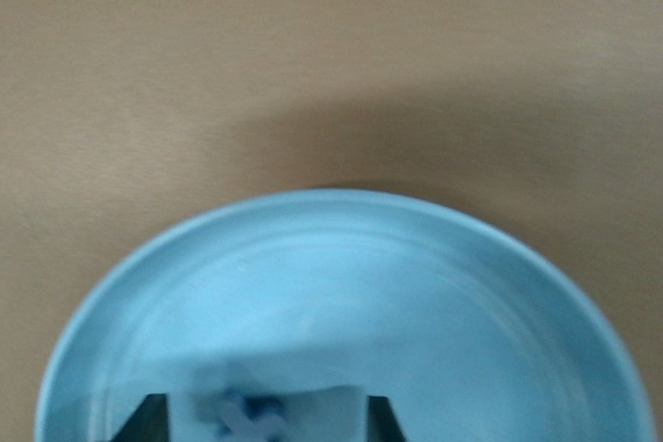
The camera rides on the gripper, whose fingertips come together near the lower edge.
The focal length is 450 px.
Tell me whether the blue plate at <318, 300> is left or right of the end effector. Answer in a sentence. The blue plate at <318, 300> lies to the gripper's right.
